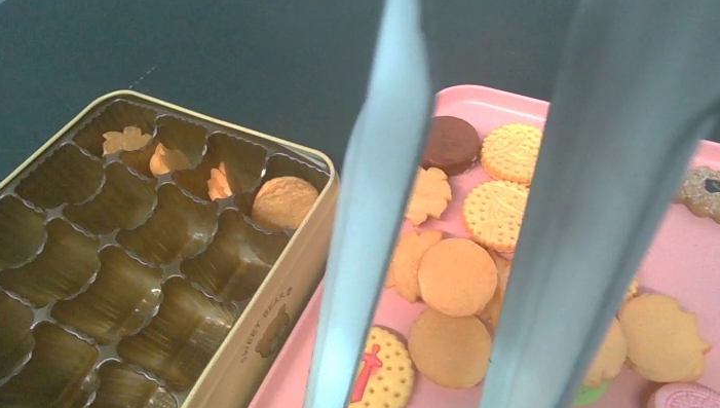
<question>Would you say the spot at pixel (496,168) lies more than 0.63 m from where the camera is?</question>
<answer>no</answer>
<question>Relative to the camera, is the spot at pixel (14,178) nearer than the spot at pixel (371,407)?</question>
<answer>no</answer>
<question>Please report the distance between the lens and the spot at pixel (413,385). A rough figure will do.</question>
<answer>0.22 m</answer>
<question>From the camera, how far is the spot at pixel (478,54)? A rough figure will do.</question>
<answer>0.36 m</answer>
<question>is the spot at pixel (267,23) closer than 1 m to the camera</question>
<answer>yes</answer>
<question>Report the depth value at the spot at pixel (635,311). A rough figure will do.</question>
<answer>0.21 m</answer>
<question>Using depth, how far is the spot at pixel (267,23) from the spot at pixel (635,311)? A rough figure will do.</question>
<answer>0.38 m</answer>
